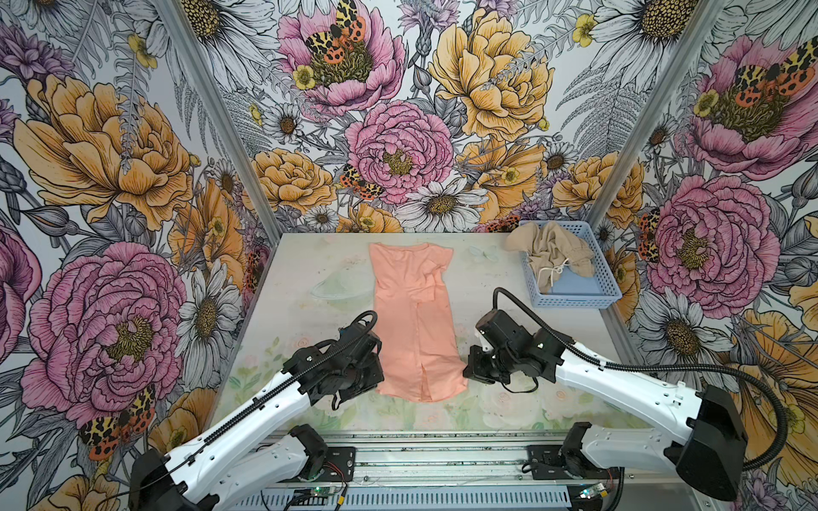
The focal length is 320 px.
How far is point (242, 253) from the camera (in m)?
1.045
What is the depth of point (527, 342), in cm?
61.4
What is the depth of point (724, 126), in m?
0.711
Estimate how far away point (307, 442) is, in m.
0.658
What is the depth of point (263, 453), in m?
0.584
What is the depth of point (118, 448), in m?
0.611
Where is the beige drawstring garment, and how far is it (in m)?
(548, 248), 1.088 m
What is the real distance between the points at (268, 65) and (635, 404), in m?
1.056
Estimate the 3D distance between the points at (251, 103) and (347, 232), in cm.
51.9
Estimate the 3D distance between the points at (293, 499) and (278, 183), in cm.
90.8
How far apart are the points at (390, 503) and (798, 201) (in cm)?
98.5
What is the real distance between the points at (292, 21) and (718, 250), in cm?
111.2
